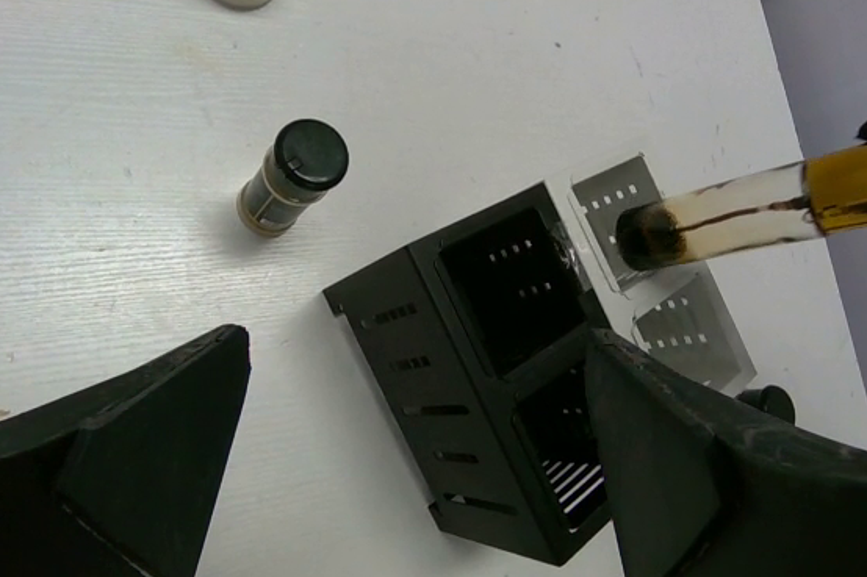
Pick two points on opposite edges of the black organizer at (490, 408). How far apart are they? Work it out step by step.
Physical span ~ 18.4 cm
Edges: (432, 235), (583, 544)
Span in pixels = sqrt((583 - 432)**2 + (544 - 235)**2) = 344 px
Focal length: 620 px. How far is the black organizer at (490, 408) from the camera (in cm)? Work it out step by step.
Depth = focal length * physical span / span in pixels = 620 * 18.4 / 344 = 33.2 cm
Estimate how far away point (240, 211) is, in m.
0.401
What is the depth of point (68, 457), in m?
0.078
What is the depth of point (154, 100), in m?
0.395
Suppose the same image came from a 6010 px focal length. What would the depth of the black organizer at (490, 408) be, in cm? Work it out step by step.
Depth = focal length * physical span / span in pixels = 6010 * 18.4 / 344 = 321.5 cm
